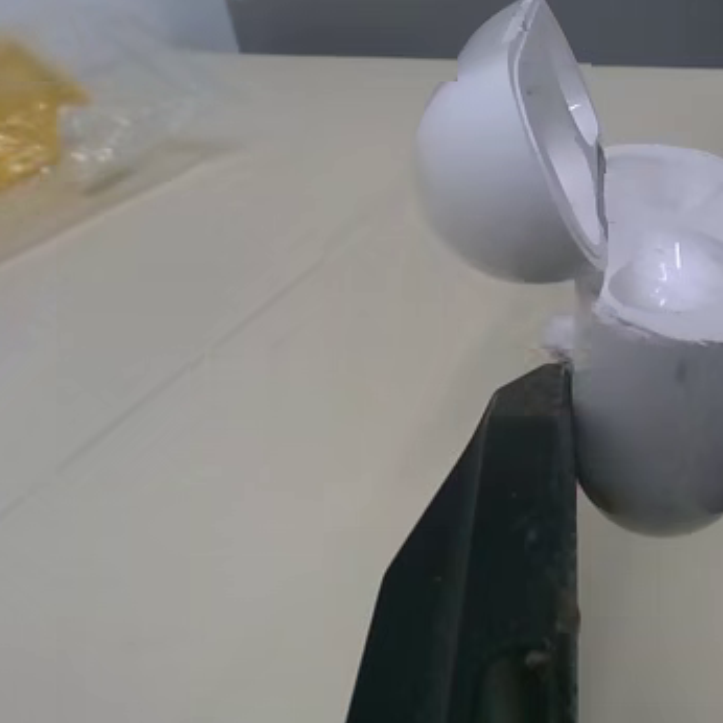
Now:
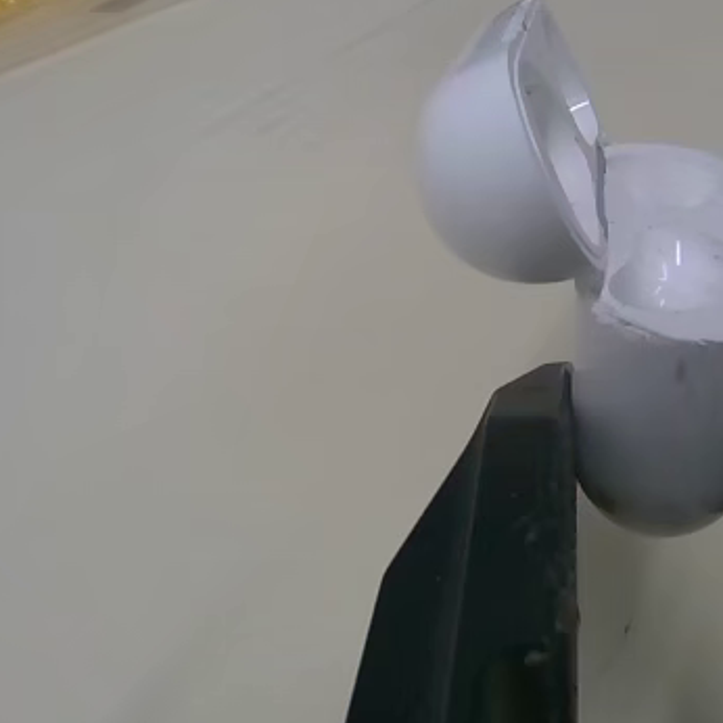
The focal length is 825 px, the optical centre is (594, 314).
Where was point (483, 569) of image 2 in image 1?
on the gripper
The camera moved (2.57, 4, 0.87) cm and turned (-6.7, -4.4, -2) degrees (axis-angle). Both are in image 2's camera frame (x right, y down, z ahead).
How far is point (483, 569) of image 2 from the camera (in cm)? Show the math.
Same point in image 1: it moves with the camera, so can't triangulate
Depth ~ 6.3 cm
